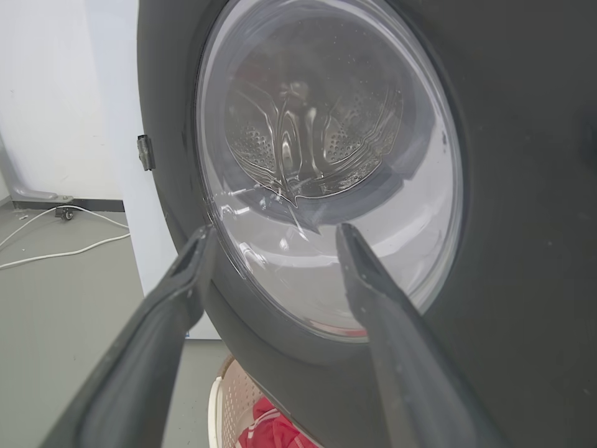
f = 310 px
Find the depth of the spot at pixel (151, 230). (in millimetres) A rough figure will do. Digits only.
504
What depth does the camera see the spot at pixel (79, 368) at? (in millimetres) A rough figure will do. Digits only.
610
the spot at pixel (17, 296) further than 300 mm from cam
Yes
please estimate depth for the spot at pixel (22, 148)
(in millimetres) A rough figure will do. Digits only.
975
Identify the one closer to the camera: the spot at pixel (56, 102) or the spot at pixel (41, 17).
spot at pixel (41, 17)
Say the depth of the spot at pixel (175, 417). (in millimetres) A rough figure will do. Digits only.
545
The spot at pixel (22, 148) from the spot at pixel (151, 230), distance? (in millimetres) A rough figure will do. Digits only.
897
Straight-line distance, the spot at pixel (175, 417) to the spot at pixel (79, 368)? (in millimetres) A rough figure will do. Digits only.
248
